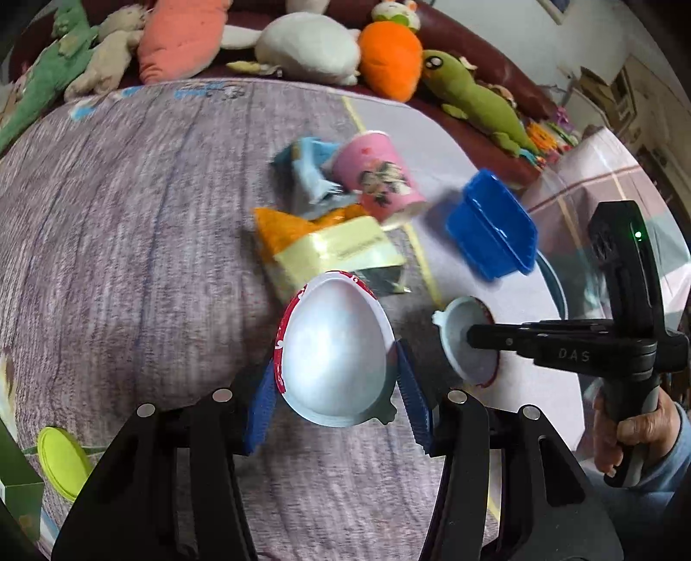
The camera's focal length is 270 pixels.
**Question:** Guess how far pixel (460, 214) is from the lens. (Unit: centimeters) Roughly is fine.
**Answer:** 26 centimetres

**Question:** how far is pixel (334, 411) from pixel (155, 159) in real life
(Unit: centimeters) Roughly is fine.
**Answer:** 29 centimetres

**Question:** Pick the nearer of pixel (318, 87) and pixel (242, 147).
**Answer:** Pixel (242, 147)

**Question:** Estimate how far pixel (242, 147) lies from pixel (410, 171) in the physical scene. (Unit: centimeters) Roughly is fine.
**Answer:** 22 centimetres

**Question:** Could you tell me how far apart pixel (328, 379) and pixel (460, 214) really are in centimeters? Roughly is fine.
**Answer:** 23 centimetres

**Question:** Which is the more distant of pixel (328, 379) and pixel (410, 171)?
**Answer:** Pixel (410, 171)

